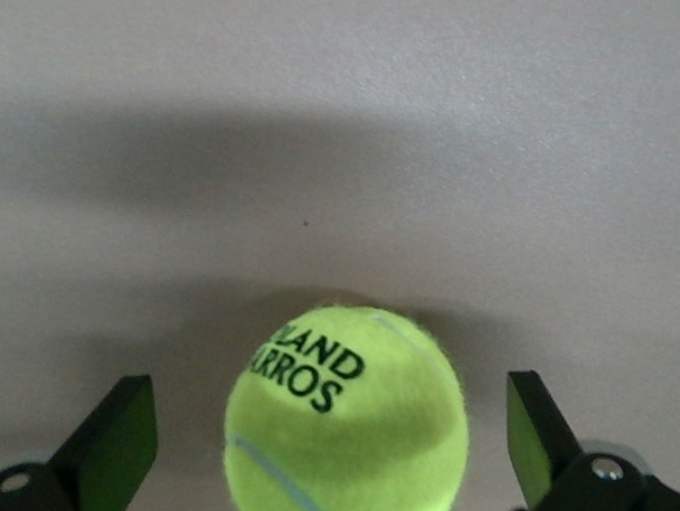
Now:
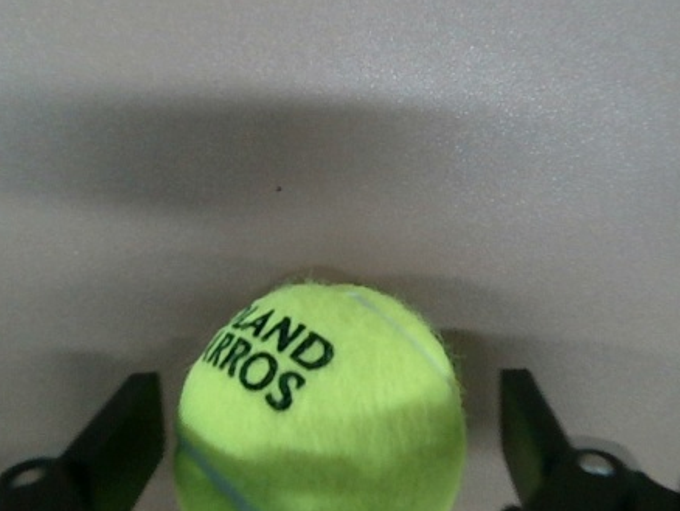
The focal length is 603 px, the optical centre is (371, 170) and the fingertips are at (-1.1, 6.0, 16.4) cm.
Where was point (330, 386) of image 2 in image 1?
[362, 392]
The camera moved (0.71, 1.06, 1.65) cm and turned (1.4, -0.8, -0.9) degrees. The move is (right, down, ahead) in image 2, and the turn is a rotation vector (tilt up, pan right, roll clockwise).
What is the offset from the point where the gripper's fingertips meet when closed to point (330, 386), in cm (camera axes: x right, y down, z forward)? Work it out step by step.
In image 1: (362, 392)
Lens distortion: small
Without the rotation = (362, 392) rotated by (-1.4, 0.8, 0.9) degrees = (367, 409)
Disparity in x = 367 - 330 = 37 px
Pixels from centre = 367 - 371 = -4 px
Depth = (focal length · move right - pixels from centre · move ahead) / disparity = (603 · 0.71 - (-4) · 1.65) / 37 = (428.13 - (-6.6)) / 37 = 434.73 / 37 = 11.7 cm
Right of the camera = (x - centre x) · depth / focal length = (330 - 371) · 11.7 / 603 = -0.8 cm
Down from the camera = (y - centre y) · depth / focal length = (386 - 170) · 11.7 / 603 = 4.2 cm
From the fingertips = (right, down, depth) - fingertips = (-0.8, 4.2, 11.7) - (-1.1, 6.0, 16.4) = (0.3, -1.8, -4.7) cm
Is that point where the fingertips would close? no
